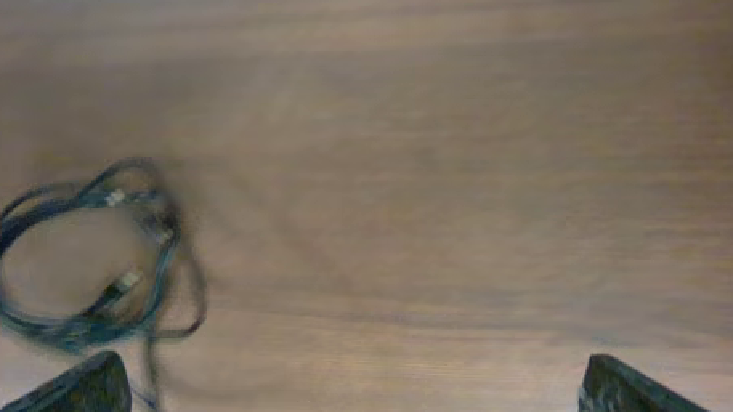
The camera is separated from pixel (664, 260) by 0.42m.
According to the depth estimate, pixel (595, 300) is 0.42m from the camera.
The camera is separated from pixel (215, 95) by 0.52m.
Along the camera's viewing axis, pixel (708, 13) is 0.47m out.
